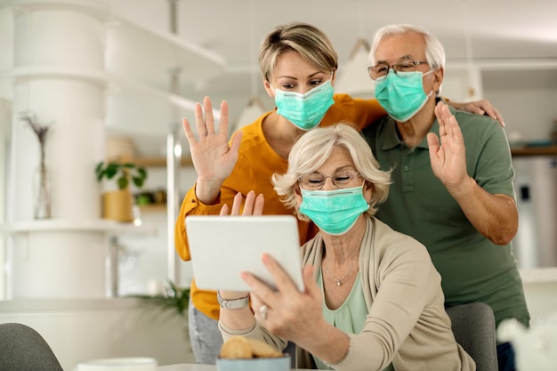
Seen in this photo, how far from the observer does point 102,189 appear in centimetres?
338

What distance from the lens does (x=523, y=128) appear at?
700cm

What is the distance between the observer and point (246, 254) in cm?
119

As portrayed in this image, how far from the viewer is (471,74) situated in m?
5.96

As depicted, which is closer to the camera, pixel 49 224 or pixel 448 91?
pixel 49 224

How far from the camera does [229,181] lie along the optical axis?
2.06 meters

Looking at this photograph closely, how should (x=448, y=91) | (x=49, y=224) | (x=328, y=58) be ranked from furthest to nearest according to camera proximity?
(x=448, y=91) > (x=49, y=224) > (x=328, y=58)

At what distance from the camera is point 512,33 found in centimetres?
569

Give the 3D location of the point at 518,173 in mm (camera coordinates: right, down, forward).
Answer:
(2218, -115, 6570)

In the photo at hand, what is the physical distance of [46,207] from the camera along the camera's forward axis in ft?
10.2

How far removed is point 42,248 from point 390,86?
1804 millimetres

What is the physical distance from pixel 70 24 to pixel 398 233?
6.95ft

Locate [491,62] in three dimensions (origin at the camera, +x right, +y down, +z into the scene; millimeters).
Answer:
(1900, -1095, 6332)

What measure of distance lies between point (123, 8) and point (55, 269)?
2434 mm

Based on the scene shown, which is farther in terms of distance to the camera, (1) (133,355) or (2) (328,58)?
(1) (133,355)

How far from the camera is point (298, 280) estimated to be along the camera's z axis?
118 centimetres

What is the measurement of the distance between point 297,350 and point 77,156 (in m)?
1.80

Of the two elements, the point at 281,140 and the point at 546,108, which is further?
the point at 546,108

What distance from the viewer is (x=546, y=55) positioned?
631cm

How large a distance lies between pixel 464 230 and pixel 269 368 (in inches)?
42.2

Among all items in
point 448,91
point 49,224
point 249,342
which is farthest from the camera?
point 448,91

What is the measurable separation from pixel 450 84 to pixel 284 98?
444 centimetres

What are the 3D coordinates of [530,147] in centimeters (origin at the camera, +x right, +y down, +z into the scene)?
(234, -36, 659)
